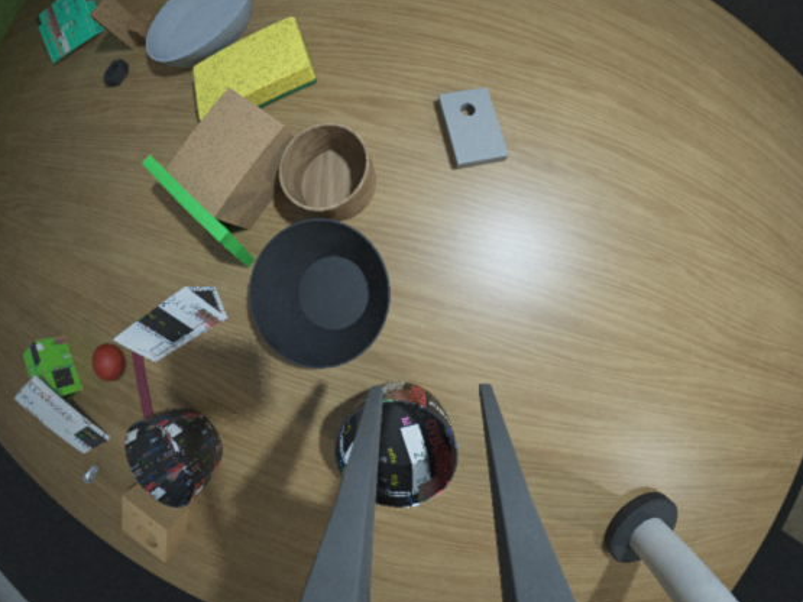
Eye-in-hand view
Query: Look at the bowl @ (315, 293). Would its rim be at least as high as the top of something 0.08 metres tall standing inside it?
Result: No.
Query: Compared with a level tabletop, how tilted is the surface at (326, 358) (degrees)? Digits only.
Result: 69
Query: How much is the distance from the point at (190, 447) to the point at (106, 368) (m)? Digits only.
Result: 0.13
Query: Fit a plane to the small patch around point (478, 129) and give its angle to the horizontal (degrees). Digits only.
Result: 0
